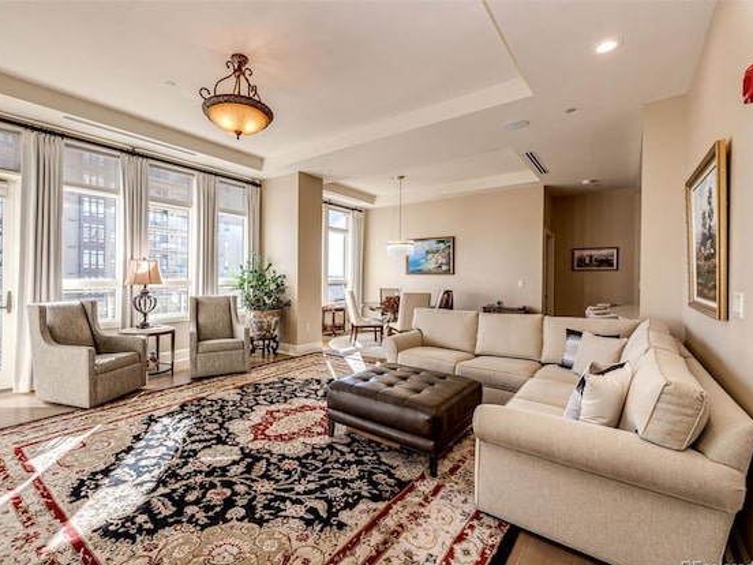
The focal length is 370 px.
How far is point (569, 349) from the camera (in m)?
3.328
